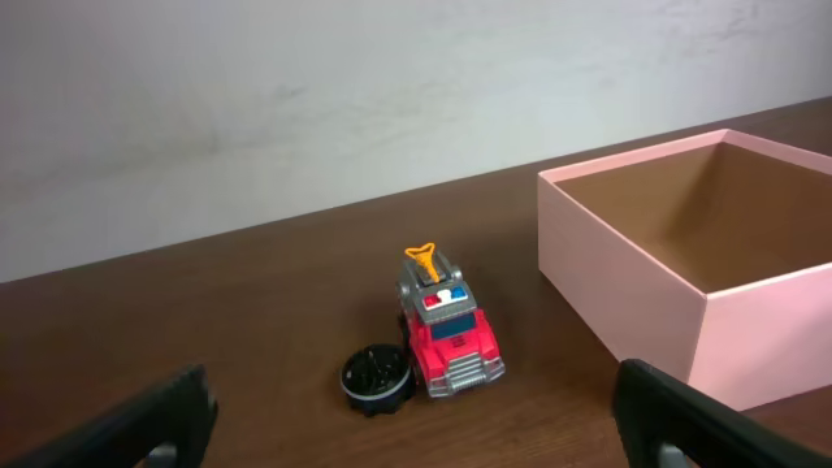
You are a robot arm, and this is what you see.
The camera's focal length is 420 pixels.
Is 50 centimeters more than the distance from the fingertips to the red toy truck? Reply YES or NO.
YES

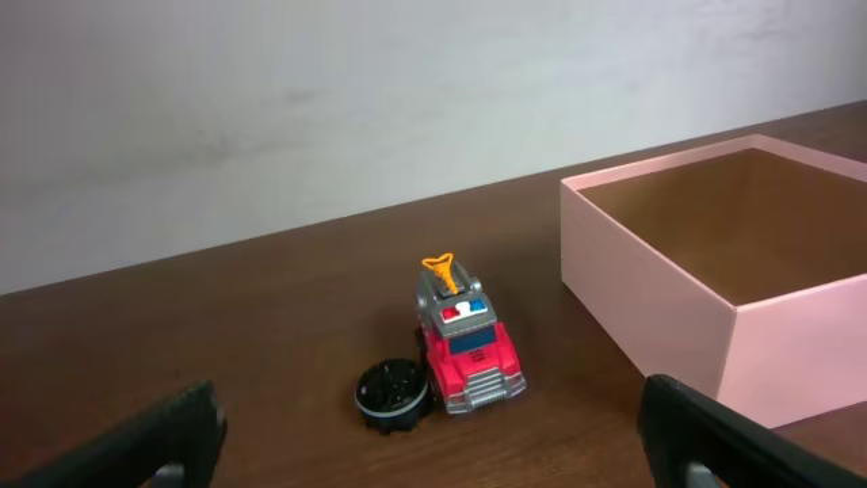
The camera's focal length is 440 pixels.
Is 50 centimeters more than the distance from the fingertips to the black wheel @ (393,392)? Reply YES or NO.
YES

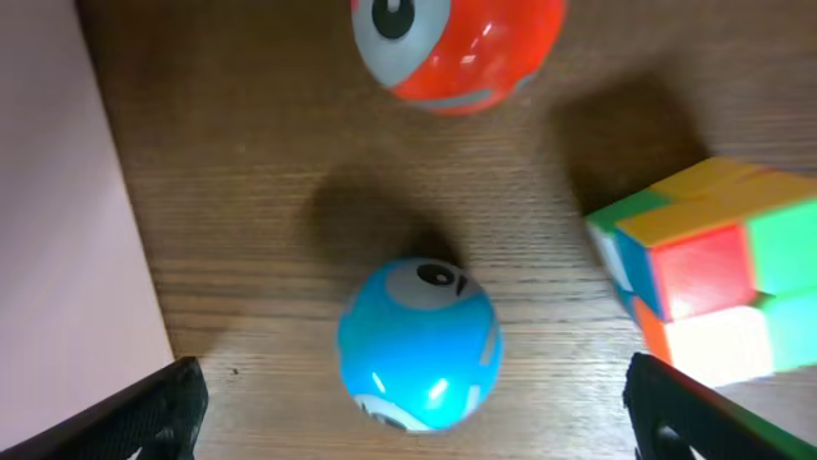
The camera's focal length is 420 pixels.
Is 2 centimeters more than the distance from the fingertips to the blue ball? Reply YES or NO.
NO

